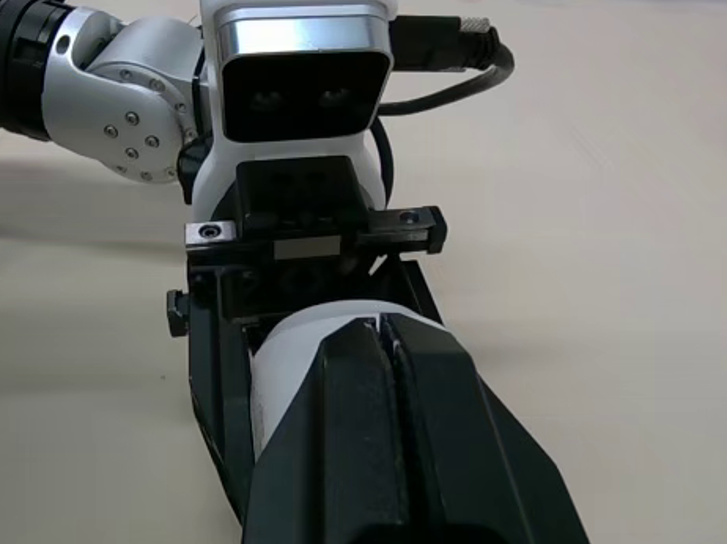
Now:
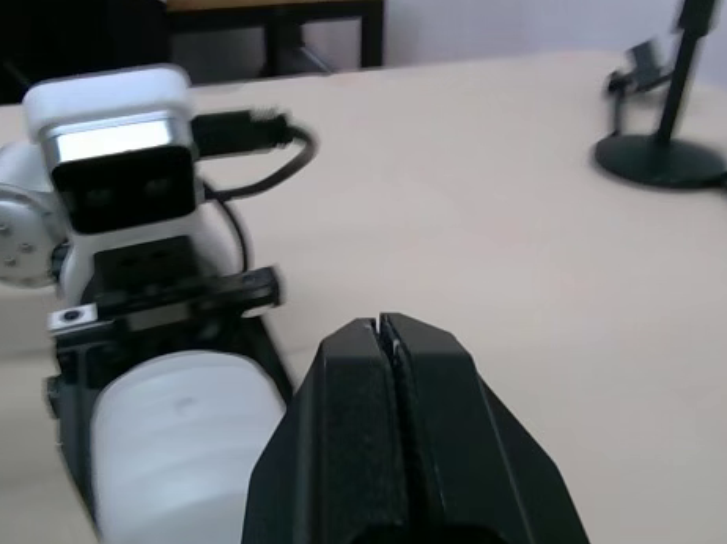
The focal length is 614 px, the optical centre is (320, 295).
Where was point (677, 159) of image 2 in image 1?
out of view
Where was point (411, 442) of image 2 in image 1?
on the gripper
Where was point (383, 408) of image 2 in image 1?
on the gripper
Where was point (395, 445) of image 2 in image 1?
on the gripper
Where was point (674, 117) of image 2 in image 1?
out of view
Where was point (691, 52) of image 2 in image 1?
out of view
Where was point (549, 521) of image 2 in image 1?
on the gripper
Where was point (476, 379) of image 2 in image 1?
on the gripper
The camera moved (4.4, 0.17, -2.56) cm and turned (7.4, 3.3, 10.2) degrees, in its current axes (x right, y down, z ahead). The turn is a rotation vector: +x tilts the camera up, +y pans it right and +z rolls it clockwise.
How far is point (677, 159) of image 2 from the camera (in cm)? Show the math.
Match in image 1: out of view, so can't triangulate
Depth by eye ≈ 47.3 cm
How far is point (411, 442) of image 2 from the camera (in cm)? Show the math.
Match in image 1: it moves with the camera, so can't triangulate
Depth by eye ≈ 6.5 cm
